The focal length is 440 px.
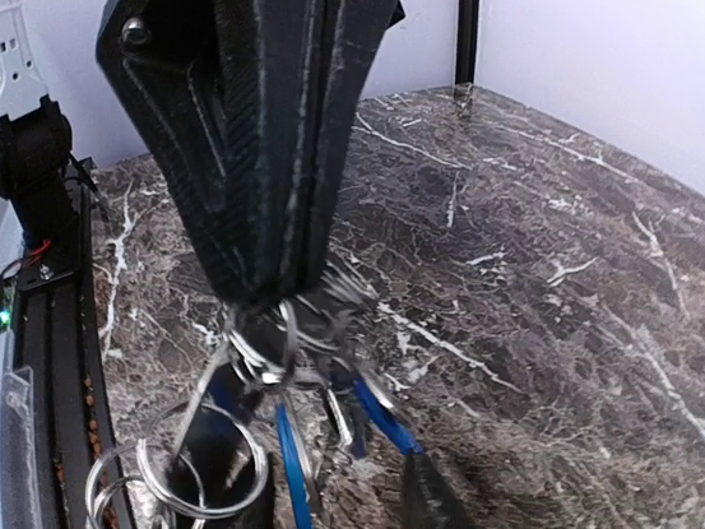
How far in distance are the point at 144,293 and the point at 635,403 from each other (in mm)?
382

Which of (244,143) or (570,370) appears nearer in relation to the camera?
(244,143)

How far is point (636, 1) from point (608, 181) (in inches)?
11.59

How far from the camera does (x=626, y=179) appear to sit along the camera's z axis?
1.602 ft

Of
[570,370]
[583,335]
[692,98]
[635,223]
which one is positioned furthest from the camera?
[692,98]

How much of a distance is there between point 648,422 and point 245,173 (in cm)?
29.6

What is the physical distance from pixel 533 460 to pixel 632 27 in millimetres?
622

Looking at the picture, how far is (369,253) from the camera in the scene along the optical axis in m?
0.374

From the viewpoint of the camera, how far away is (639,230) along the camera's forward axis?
40.0 cm

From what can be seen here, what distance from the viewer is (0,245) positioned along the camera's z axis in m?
0.386

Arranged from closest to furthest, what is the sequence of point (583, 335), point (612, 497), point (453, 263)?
point (612, 497) < point (583, 335) < point (453, 263)

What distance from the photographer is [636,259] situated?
0.362 m

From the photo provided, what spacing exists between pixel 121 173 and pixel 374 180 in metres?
0.332

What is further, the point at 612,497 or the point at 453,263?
the point at 453,263

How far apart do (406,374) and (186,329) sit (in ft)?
0.529

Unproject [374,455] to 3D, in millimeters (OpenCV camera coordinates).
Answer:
(13, 108, 231)

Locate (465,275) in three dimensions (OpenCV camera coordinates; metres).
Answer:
(0.093, 0.010, 0.351)

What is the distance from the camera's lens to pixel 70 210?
1.301 ft

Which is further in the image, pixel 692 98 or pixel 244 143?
pixel 692 98

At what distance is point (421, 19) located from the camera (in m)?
0.731

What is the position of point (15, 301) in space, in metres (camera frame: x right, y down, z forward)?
(-0.309, 0.037, 0.319)

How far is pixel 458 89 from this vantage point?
76.0 centimetres

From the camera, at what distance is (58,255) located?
14.25 inches
